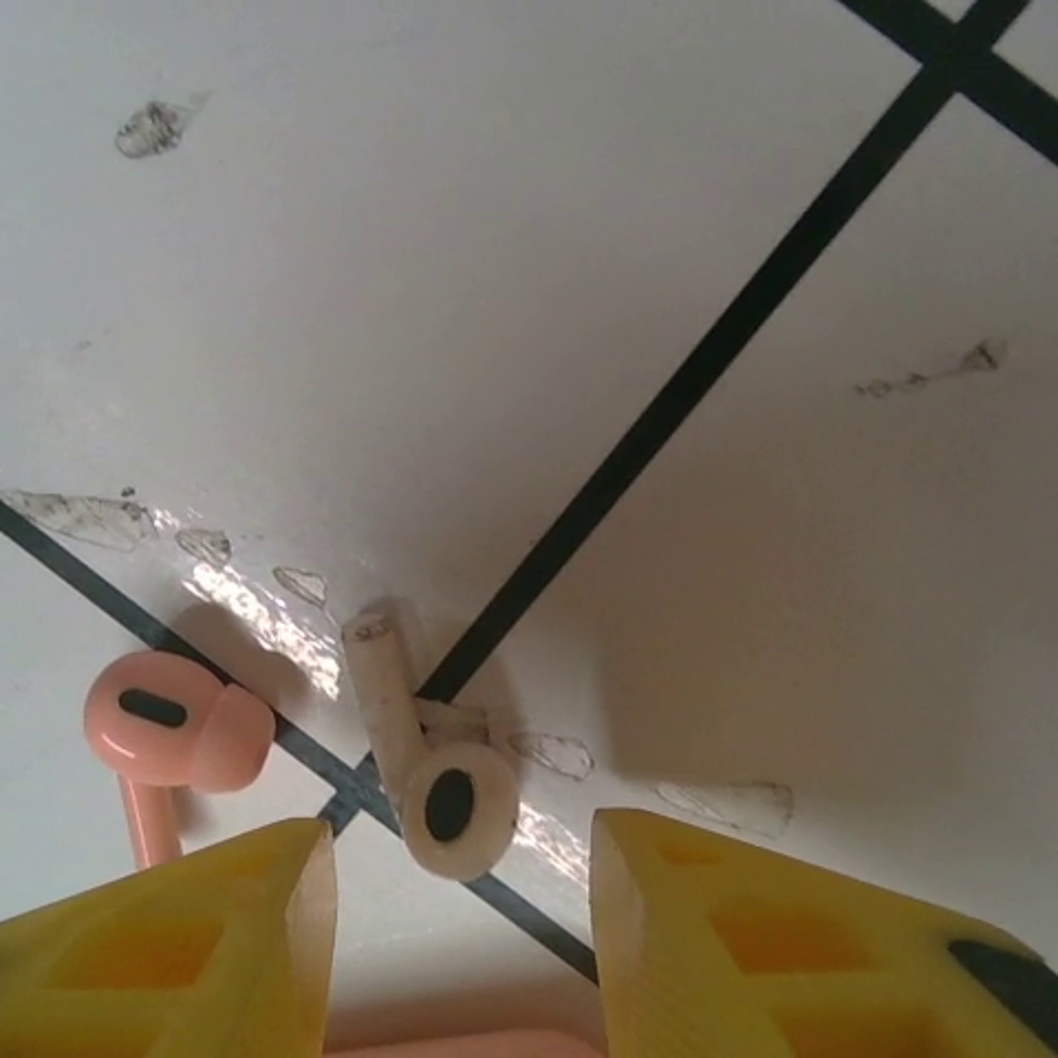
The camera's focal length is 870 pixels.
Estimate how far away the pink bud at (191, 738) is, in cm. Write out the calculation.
Actual size: about 1.9 cm
Edges: (115, 770), (268, 708)
Size in pixels = sqrt((268 - 115)^2 + (770 - 708)^2) = 165 px
Distance = focal length * actual size / size in pixels = 870 * 1.9 / 165 = 10.0 cm
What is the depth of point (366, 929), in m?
0.117
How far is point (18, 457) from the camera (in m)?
0.108
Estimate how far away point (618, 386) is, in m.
0.091
